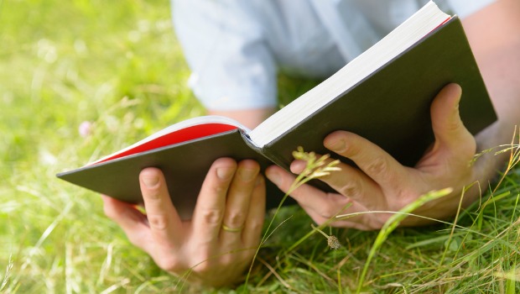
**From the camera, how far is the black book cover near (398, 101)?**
Roughly 63.1cm

